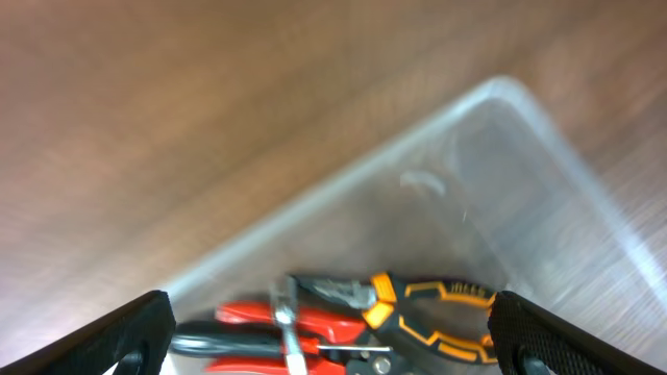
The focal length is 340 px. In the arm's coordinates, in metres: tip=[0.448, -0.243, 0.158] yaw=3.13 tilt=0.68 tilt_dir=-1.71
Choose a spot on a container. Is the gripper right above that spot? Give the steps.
Container: pixel (475, 203)
Spot straight below the gripper: (311, 281)
Offset right in the picture: about 0.132 m
Offset up in the picture: about 0.061 m
Picture right, in the arm's axes = (cos(yaw), sin(yaw)) = (cos(3.13), sin(3.13)) = (-1.000, 0.012)
Picture up, in the arm's axes = (-sin(yaw), cos(yaw)) = (-0.012, -1.000)
Move = offset right * picture right + offset up * picture up = 0.132 * (-1.000, 0.012) + 0.061 * (-0.012, -1.000) = (-0.133, -0.059) m
New position = tip + move = (0.448, -0.243) + (-0.133, -0.059) = (0.315, -0.302) m
Length of the move = sqrt((-0.133)^2 + (-0.059)^2) = 0.145 m
Lined up (within 0.02 m)? 0.145 >= 0.02, so no
